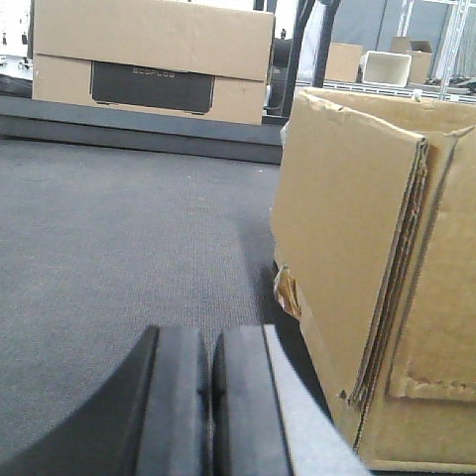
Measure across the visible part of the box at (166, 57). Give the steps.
Actual size ~ 46.6 cm
Edge pixels: (35, 43), (268, 68)
Apparent size = sqrt((268 - 35)**2 + (68 - 43)**2) = 234 px
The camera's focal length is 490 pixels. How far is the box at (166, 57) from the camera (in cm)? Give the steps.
Distance = focal length * actual size / apparent size = 490 * 46.6 / 234 = 97.6 cm
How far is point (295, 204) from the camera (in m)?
0.449
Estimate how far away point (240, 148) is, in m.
1.033
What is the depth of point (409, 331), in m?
0.249
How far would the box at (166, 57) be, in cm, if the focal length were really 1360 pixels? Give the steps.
Distance = focal length * actual size / apparent size = 1360 * 46.6 / 234 = 270.8 cm
